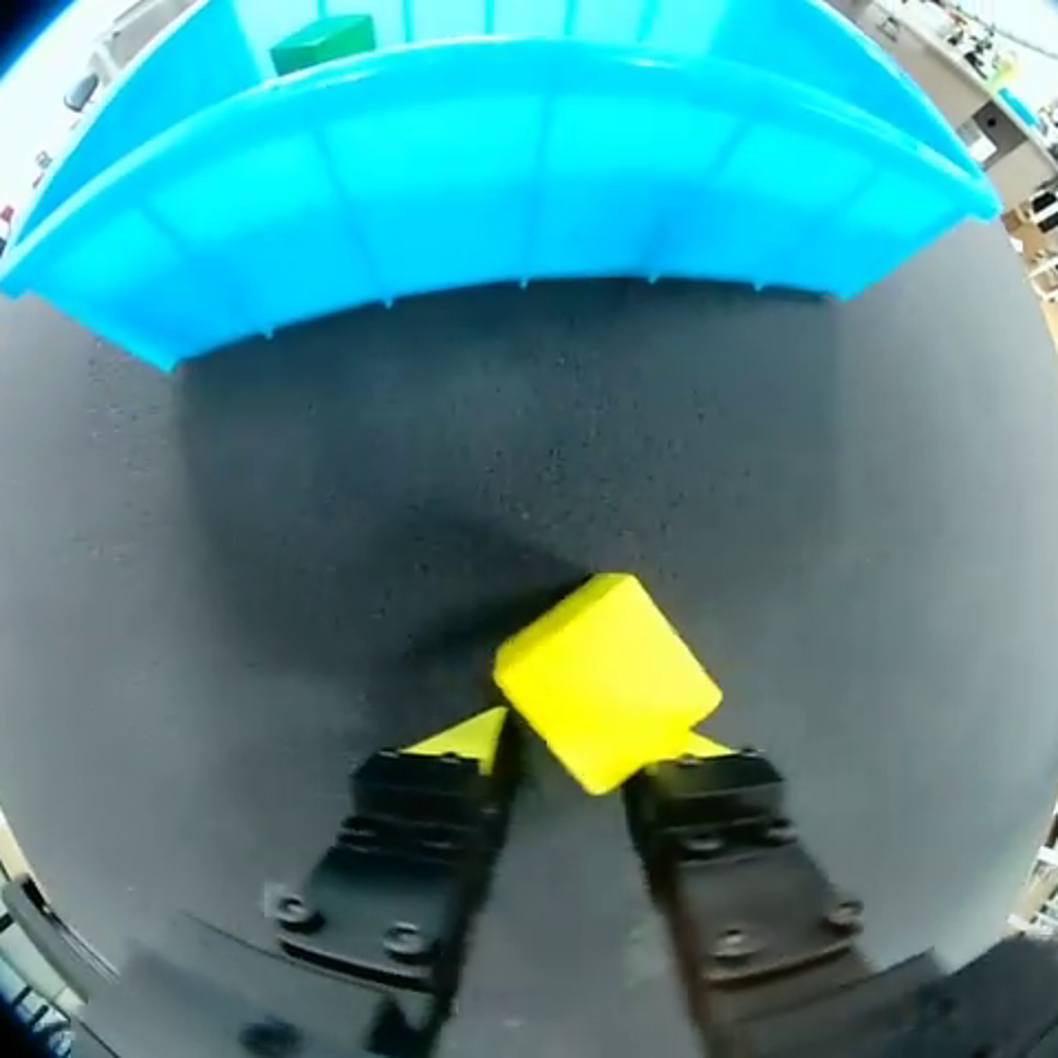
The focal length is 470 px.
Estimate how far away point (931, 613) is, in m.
0.124
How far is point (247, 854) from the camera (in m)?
0.089
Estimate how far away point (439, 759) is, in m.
0.078
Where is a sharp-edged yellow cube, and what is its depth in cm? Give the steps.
Location: (598, 673)
Edges: (543, 735), (677, 635)
Apparent size = √((677 − 543)² + (735 − 635)²) = 167 px
Actual size ≈ 2.8 cm
Depth = focal length × actual size / apparent size = 470 × 2.8 / 167 = 7.9 cm
